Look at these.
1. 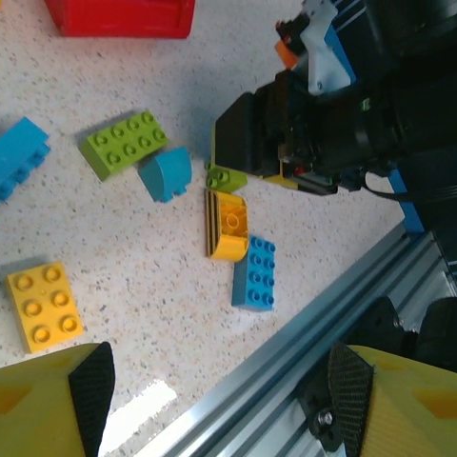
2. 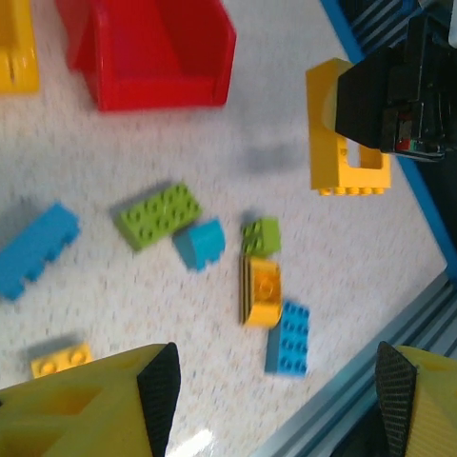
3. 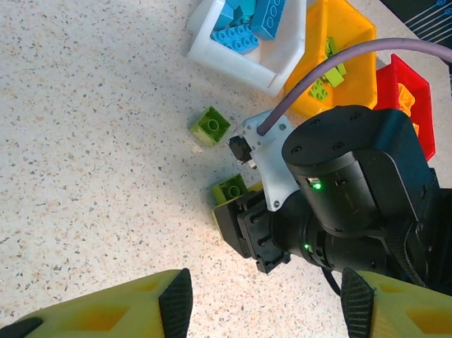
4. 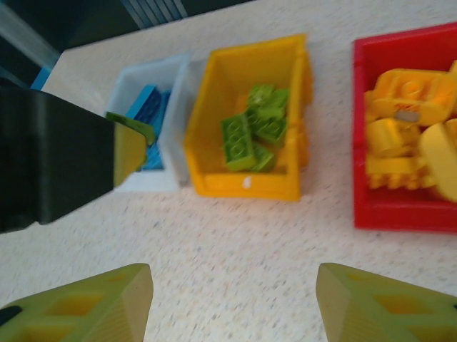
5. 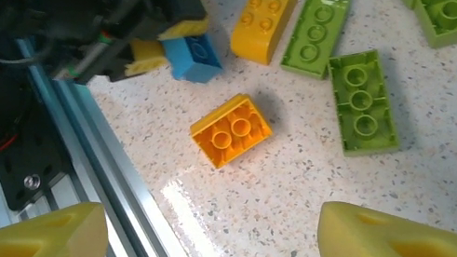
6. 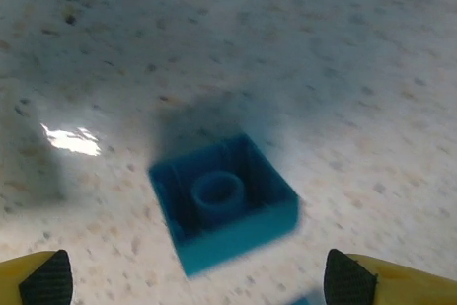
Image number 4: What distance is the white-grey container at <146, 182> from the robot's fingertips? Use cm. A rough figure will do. About 28 centimetres.
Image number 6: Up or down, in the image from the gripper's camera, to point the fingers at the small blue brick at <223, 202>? Up, in its own frame.
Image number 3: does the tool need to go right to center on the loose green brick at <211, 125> No
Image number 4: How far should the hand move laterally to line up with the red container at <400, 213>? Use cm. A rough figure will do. Close to 14 centimetres to the right.
